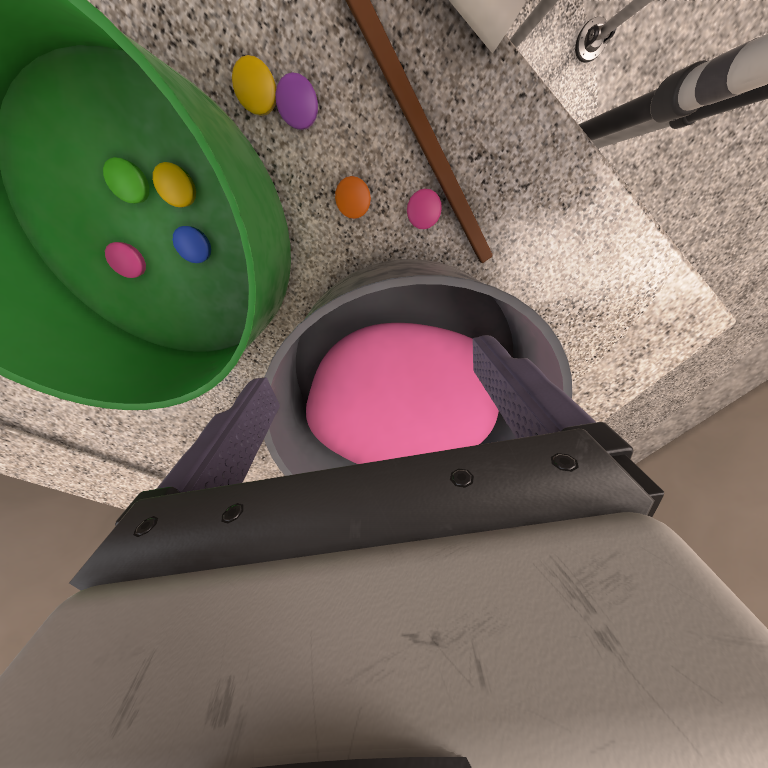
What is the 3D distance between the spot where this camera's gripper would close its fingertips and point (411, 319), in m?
0.513

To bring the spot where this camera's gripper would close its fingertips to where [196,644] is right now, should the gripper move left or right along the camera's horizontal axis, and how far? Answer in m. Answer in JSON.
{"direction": "left", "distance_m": 0.021}

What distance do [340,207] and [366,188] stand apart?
5.7cm

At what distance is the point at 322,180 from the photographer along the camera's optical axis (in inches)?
19.94

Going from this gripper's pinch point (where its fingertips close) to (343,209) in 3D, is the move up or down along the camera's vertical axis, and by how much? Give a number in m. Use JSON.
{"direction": "up", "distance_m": 0.317}

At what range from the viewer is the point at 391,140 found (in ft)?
1.576

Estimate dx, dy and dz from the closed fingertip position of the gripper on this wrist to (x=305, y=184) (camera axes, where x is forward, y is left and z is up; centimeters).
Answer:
(35.6, 13.6, 35.8)

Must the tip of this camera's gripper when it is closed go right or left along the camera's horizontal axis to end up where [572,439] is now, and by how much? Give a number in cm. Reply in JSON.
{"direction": "right", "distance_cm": 4.8}

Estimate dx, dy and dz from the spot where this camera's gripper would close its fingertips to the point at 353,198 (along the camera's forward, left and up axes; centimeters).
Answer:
(35.6, 4.8, 33.2)

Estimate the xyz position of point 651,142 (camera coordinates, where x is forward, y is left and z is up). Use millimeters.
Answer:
(1057, -1012, 914)

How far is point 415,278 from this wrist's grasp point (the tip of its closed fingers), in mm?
278

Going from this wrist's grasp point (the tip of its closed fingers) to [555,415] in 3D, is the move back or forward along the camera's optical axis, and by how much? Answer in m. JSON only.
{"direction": "back", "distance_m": 0.068}

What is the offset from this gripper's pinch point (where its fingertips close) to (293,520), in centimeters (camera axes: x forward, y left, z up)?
(-9.5, 1.1, -3.4)

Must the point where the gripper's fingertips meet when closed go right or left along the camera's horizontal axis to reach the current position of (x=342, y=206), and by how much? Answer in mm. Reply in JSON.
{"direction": "left", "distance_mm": 69}

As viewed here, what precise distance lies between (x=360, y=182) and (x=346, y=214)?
5.6cm

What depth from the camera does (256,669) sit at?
1.49 inches

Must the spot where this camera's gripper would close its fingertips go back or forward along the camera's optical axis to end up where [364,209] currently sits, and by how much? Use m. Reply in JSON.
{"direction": "forward", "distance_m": 0.366}

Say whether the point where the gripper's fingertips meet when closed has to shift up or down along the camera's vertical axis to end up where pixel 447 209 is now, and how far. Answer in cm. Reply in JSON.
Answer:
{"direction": "up", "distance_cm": 32.9}

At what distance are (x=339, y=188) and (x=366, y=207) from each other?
5.5 centimetres

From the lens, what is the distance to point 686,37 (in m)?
0.918
